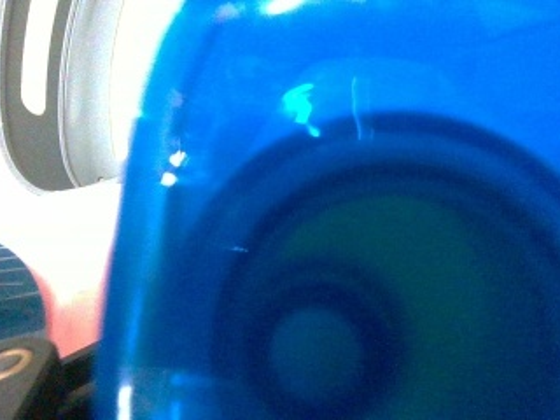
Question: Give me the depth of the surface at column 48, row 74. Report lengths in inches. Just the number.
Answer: 7.8

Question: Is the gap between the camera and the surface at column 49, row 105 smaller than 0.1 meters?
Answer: No.

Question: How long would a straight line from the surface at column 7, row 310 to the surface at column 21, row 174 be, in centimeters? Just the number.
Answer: 11.9

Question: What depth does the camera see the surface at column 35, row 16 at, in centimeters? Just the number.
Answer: 18.9

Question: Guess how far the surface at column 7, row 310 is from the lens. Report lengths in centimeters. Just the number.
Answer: 6.8

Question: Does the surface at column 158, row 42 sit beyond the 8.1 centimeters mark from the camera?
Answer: Yes.

